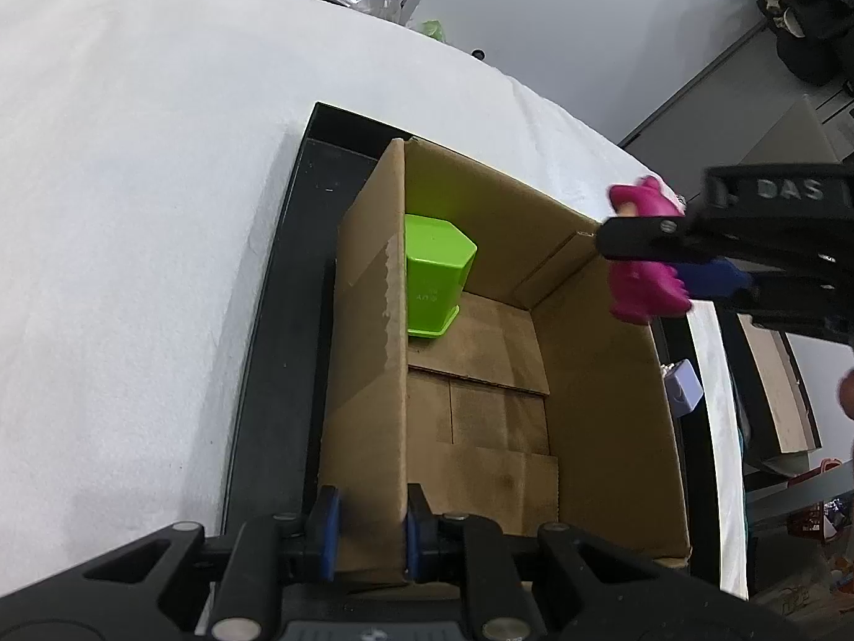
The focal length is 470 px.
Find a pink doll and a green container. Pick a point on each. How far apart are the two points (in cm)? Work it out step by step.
Pink doll: pixel (647, 289), depth ≈ 15.8 cm
Green container: pixel (440, 252), depth ≈ 22.3 cm
Difference in the image plane ≈ 8.0 cm
Depth difference = 22.3 − 15.8 = 6.5 cm
Straight-line distance = √(difference in the image plane² + depth difference²) = √(8.0² + 6.5²) = 10.3 cm
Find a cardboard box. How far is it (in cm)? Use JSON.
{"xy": [533, 415], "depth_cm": 28.3}
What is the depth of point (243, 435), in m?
0.224
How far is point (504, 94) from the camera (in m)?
0.463
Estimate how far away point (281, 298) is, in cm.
25.9
